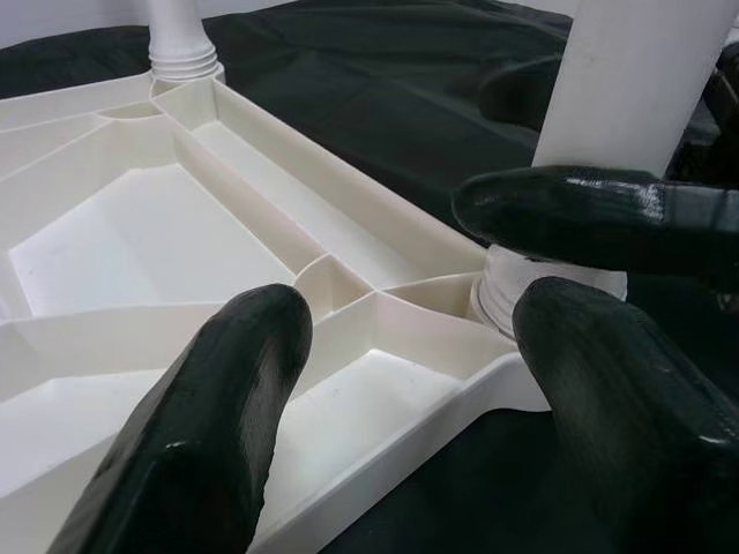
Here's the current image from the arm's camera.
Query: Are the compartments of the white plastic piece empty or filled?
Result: Empty
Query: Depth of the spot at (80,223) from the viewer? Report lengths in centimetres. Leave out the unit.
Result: 23.1
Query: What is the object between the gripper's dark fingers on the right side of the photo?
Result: A white cylindrical post
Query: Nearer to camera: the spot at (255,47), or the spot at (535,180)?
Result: spot at (535,180)
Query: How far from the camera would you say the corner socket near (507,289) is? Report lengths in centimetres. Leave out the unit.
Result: 14.9
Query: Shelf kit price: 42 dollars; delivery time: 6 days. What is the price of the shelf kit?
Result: The shelf kit costs 42 dollars.
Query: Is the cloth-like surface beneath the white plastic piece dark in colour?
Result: Yes, the surface beneath it is dark.
